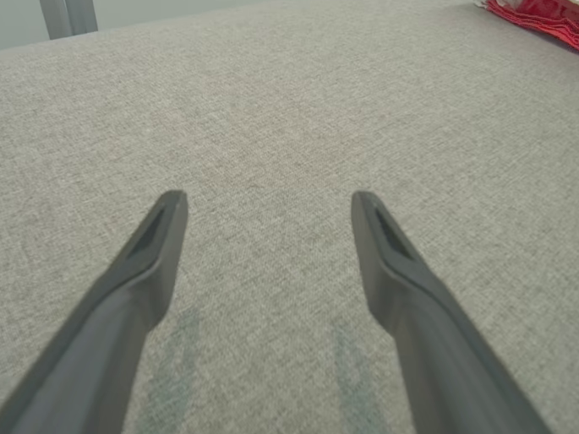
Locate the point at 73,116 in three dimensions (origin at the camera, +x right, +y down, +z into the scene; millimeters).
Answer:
(-108, -51, 197)

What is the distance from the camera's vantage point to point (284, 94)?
23.1 cm

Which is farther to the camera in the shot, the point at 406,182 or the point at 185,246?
the point at 406,182

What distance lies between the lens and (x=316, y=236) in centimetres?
15.9

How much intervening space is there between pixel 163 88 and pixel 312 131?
0.090m

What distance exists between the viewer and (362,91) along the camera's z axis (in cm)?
24.3

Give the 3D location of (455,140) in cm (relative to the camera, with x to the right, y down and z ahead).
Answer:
(8.6, -4.0, 21.8)

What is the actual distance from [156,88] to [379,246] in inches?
7.23

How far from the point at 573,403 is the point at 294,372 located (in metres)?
0.086

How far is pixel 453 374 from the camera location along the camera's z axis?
0.066 m

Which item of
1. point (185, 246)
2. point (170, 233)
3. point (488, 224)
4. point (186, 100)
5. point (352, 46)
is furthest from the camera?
point (352, 46)

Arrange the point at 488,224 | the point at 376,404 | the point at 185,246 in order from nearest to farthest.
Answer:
the point at 376,404, the point at 185,246, the point at 488,224

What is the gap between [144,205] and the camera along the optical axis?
0.520ft

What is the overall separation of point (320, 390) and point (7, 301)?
99 mm

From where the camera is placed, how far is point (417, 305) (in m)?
0.076

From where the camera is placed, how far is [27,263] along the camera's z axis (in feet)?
0.439

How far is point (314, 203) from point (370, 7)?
0.296 meters

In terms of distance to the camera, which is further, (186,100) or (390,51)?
(390,51)

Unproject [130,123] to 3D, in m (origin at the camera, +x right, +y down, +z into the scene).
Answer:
(-0.078, -0.047, 0.197)

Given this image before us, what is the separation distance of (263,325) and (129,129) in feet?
0.391

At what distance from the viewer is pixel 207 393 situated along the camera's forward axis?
0.379 feet

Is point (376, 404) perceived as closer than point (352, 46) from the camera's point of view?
Yes

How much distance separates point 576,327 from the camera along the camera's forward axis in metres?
0.151
